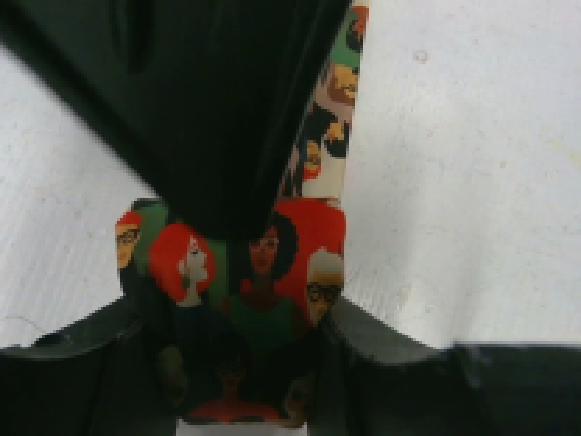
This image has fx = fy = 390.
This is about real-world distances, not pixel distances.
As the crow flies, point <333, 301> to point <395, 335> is 1.7 centimetres.
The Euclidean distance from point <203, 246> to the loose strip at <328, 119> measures 9.2 centimetres.
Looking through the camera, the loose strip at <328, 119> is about 15.8 centimetres away.
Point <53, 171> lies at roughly 15.0 centimetres from the camera.
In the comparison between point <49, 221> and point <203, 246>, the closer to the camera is point <203, 246>.
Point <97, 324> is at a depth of 8.0 centimetres.
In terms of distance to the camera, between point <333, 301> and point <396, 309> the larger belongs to point <396, 309>.
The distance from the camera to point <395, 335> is 8.1 centimetres.
